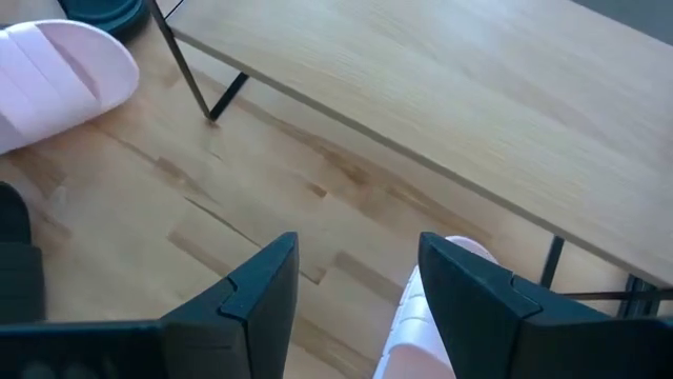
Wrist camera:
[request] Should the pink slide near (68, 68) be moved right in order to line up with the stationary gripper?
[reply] Yes.
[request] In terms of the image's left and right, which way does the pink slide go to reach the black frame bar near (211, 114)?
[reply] Right.
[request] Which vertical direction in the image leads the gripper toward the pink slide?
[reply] Up.
